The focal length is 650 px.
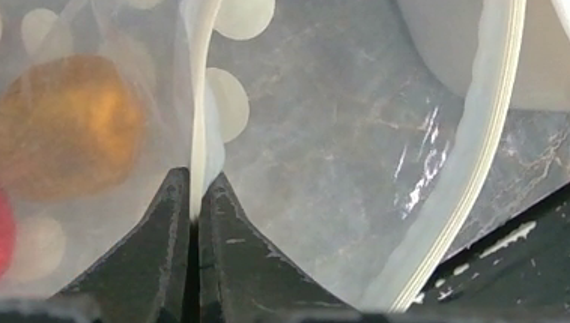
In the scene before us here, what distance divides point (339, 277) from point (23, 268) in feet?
0.565

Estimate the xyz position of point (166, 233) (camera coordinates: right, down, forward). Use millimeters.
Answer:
(-19, 11, 103)

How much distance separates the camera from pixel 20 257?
0.293m

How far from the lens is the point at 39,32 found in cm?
27.6

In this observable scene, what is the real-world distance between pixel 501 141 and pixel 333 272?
0.453ft

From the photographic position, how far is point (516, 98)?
355 mm

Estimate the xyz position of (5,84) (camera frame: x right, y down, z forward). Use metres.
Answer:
(-0.130, -0.035, 0.287)

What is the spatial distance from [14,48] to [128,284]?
0.774 ft

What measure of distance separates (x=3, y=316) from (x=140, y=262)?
6.0cm

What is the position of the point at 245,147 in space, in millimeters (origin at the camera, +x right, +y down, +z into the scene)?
(-22, -8, 353)

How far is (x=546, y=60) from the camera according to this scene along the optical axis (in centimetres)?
30.0

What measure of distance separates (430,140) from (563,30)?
5.37 inches

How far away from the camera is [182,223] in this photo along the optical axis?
4.34 inches

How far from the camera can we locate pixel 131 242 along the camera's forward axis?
99mm

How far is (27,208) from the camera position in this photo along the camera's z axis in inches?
11.35

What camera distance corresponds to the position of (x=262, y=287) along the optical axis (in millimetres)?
85

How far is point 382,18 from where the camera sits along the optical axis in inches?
15.17

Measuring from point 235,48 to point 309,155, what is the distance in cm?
7.2
